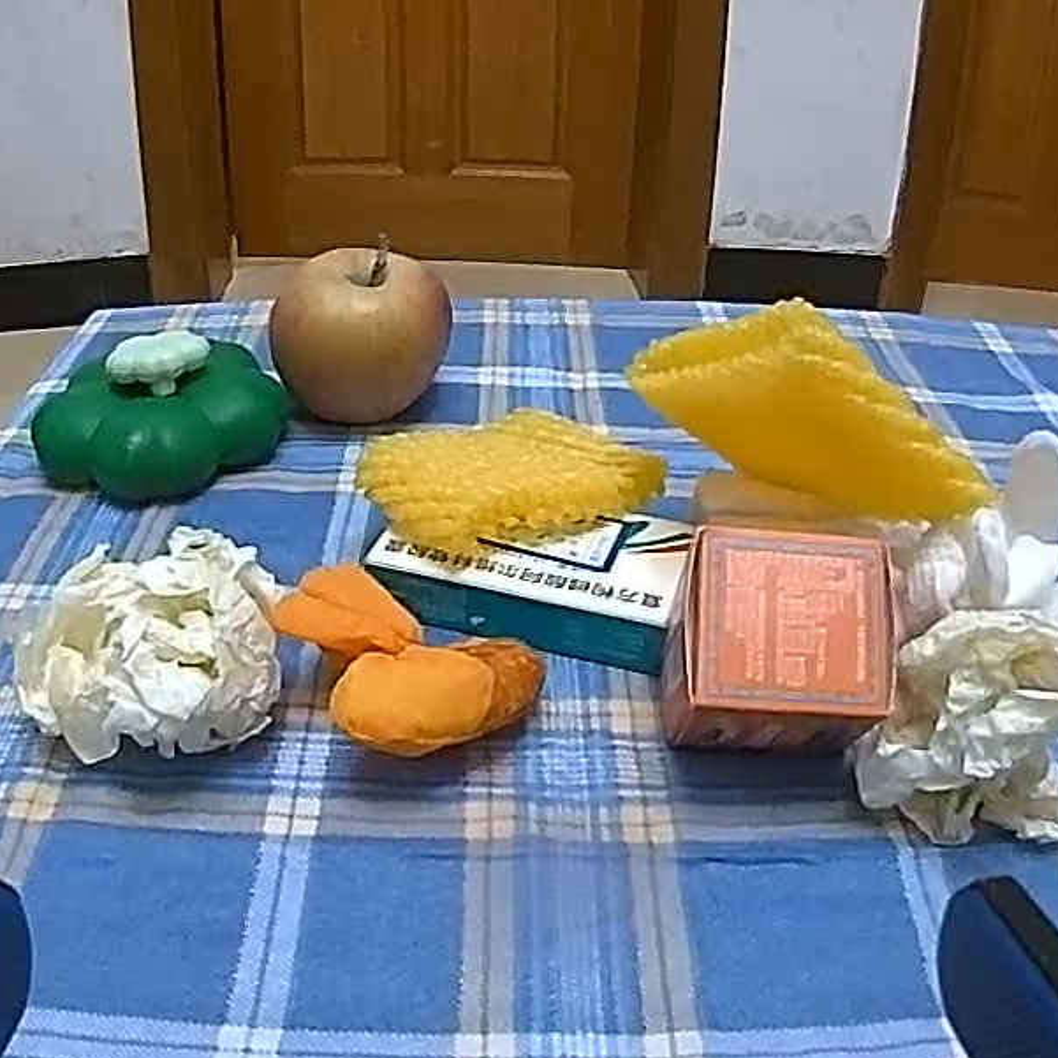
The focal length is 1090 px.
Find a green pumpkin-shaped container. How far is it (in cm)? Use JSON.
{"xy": [176, 412], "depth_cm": 36.6}
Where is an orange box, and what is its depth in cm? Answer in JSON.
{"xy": [784, 634], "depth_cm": 24.0}
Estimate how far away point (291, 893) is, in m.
0.23
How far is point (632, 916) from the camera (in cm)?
23.0
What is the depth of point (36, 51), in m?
1.54
